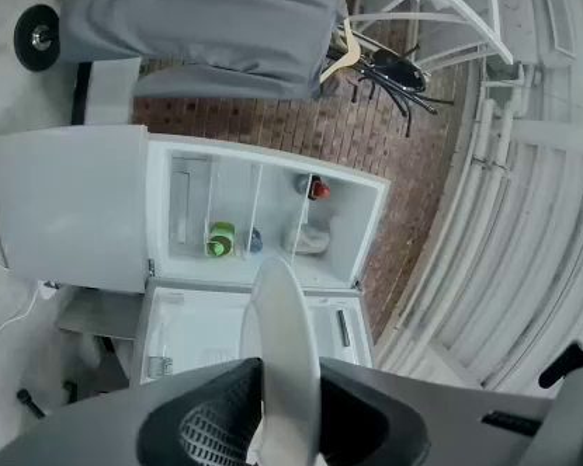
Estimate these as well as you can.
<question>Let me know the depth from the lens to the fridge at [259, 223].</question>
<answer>Roughly 111.8 cm.</answer>
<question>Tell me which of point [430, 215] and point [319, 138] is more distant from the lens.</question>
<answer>It's point [430, 215].</answer>
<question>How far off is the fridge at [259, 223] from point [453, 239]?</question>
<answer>Estimated: 138.7 cm.</answer>
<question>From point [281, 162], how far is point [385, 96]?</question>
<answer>About 104.4 cm, straight-line.</answer>
